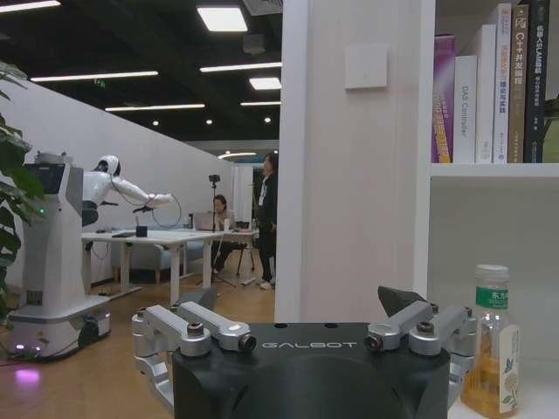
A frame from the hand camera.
> camera to the bottle at pixel (489, 350) distance pls
Measure in meters. Format: JSON
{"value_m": 0.46}
> Is the spot at pixel (532, 395) nearer the camera than the spot at pixel (238, 150), or is it the reverse? Format: JSON
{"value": "spot at pixel (532, 395)"}
> How far would I have to move to get from the spot at pixel (72, 100) to the bottle at pixel (489, 350) in a straight line (meters)? Format: JSON
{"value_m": 4.38}
> I'd like the distance from the camera to the spot at pixel (21, 208). Measure in meters. Format: JSON
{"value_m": 2.00}
> Please verify whether the lens is less than 1 m from the spot at pixel (451, 251). Format: JSON
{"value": true}
> Which object, the spot at pixel (433, 120) or the spot at pixel (91, 143), has more distance to the camera? Format: JSON
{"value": "spot at pixel (91, 143)"}
> Could you estimate how far the spot at pixel (72, 100) is from the camera (meters)? Format: JSON
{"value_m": 3.74}
> how far between the spot at pixel (433, 120) and the spot at pixel (238, 150)
Measure in meters. Format: JSON
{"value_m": 6.64}
